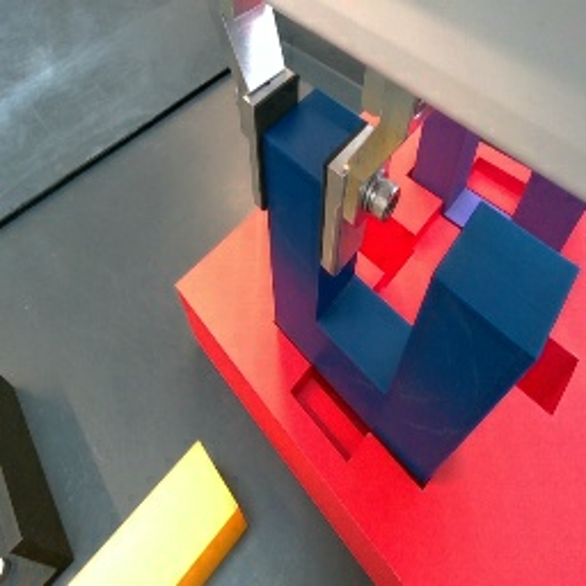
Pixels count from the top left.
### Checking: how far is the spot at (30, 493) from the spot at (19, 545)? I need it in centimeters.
3.7 centimeters

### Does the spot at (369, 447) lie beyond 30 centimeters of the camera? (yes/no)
No

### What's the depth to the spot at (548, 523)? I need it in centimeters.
About 15.6 centimeters from the camera.

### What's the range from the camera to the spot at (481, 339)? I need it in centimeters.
Approximately 10.2 centimeters.

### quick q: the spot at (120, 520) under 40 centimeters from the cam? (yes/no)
Yes

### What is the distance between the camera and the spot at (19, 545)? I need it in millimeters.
I'd estimate 174 millimeters.

